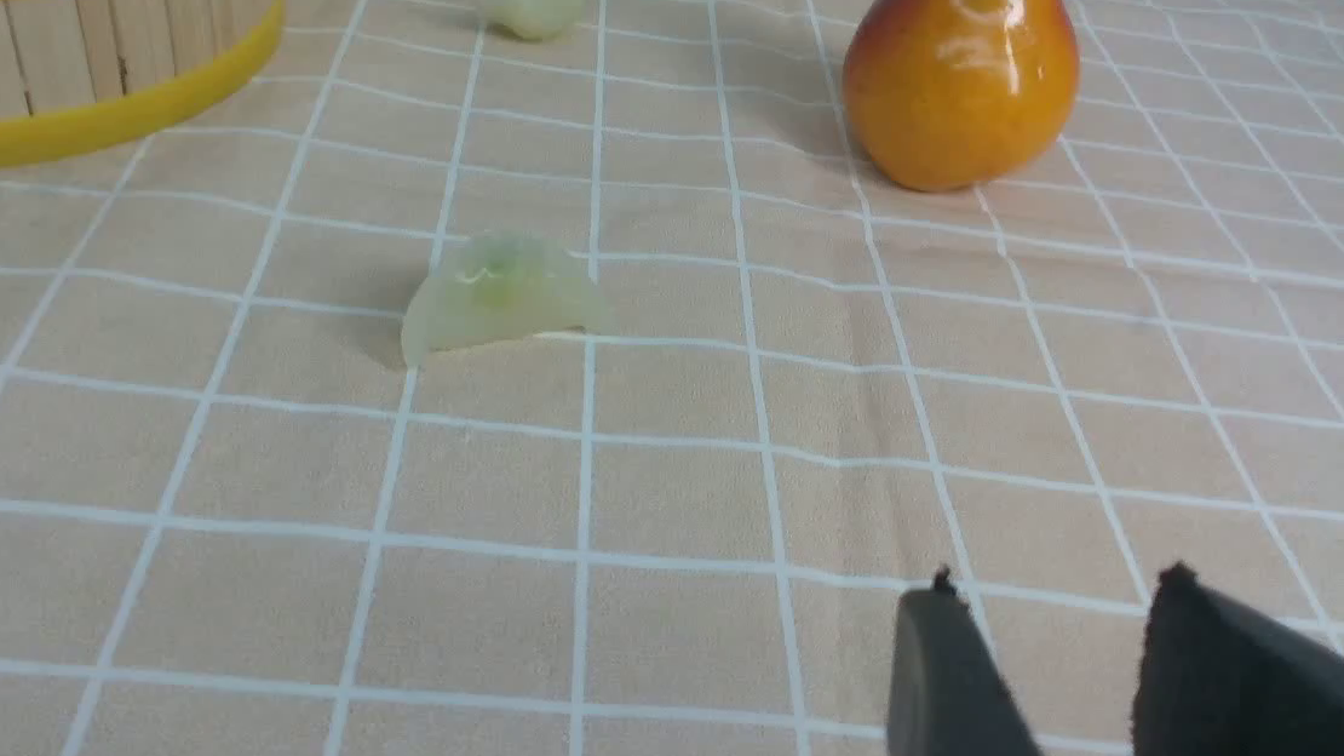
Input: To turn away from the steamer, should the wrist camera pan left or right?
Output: right
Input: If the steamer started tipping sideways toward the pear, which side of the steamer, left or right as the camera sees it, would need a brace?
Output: right
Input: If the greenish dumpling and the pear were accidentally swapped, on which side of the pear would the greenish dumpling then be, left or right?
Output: right
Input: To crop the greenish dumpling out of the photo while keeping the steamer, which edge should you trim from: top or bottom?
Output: bottom
